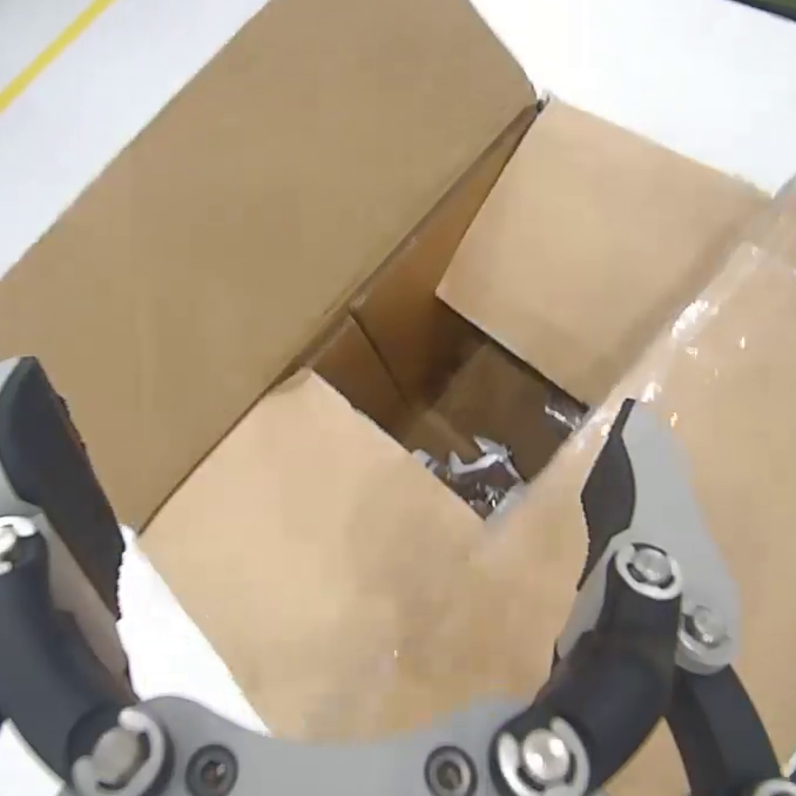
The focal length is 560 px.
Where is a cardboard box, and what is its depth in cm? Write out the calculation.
Location: (353, 255)
Edges: (249, 699), (674, 154)
Span in pixels = sqrt((674 - 249)^2 + (699 - 154)^2) = 691 px
True span: about 31.1 cm
Depth = focal length * true span / span in pixels = 560 * 31.1 / 691 = 25.2 cm
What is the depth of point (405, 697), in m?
0.209
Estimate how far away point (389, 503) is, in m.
0.239
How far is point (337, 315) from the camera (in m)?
0.282
